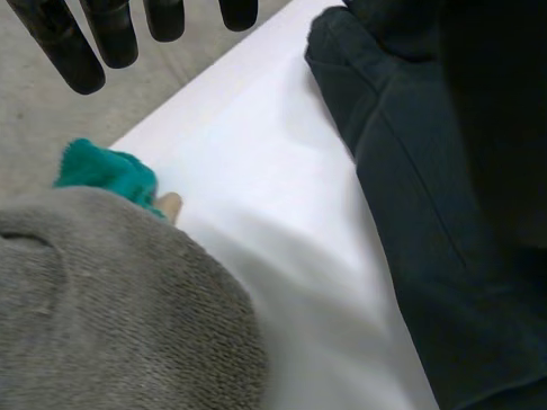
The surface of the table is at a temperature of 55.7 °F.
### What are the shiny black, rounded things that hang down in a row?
Robot gripper fingers

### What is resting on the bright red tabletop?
The tabletop is white, not red

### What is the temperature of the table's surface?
The table's surface is at 55.7 °F.

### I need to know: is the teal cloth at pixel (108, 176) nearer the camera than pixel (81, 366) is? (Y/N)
N

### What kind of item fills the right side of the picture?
Dark fabric, likely clothing

